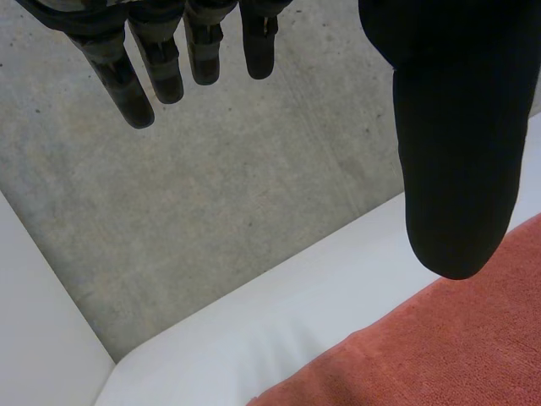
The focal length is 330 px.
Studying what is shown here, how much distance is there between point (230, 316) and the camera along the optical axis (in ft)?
1.838

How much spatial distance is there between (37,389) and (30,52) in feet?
1.811

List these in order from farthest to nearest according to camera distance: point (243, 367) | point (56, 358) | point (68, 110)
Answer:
point (68, 110) > point (56, 358) > point (243, 367)

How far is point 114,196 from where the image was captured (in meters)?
0.627

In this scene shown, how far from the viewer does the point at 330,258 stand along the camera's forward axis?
22.79 inches

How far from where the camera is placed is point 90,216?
624mm

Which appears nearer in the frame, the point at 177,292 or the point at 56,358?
the point at 56,358

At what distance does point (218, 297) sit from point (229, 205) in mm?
186

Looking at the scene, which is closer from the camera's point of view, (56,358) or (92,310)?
(56,358)

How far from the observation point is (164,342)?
0.600 m

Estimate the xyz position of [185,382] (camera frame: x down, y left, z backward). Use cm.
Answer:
(23.4, 11.3, -43.6)

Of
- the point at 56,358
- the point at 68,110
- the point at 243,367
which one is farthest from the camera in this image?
the point at 68,110

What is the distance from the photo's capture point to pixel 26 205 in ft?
1.992

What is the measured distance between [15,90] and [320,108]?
565 millimetres

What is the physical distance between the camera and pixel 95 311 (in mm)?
638

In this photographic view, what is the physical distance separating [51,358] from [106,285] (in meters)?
0.166

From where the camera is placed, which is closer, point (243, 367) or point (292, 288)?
point (243, 367)

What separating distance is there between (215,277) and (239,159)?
0.787ft

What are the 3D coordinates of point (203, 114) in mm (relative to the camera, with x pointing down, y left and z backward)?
(-176, 131, -638)

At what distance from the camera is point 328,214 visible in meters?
0.694

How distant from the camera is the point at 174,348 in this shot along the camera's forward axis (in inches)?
21.90

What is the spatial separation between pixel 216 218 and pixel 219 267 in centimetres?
9.9

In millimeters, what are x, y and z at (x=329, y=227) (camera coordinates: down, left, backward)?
(45, -121, -695)
